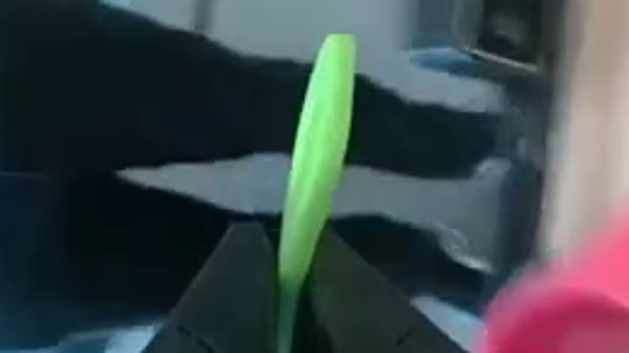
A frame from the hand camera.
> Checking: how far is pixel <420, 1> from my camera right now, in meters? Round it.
~0.27 meters
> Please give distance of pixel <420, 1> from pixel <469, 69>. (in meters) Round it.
~0.03 meters
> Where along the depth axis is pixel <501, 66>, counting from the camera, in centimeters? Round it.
~27 centimeters
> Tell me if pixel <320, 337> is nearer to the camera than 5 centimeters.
no
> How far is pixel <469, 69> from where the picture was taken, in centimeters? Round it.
~27 centimeters
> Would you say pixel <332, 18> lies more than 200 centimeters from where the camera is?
no
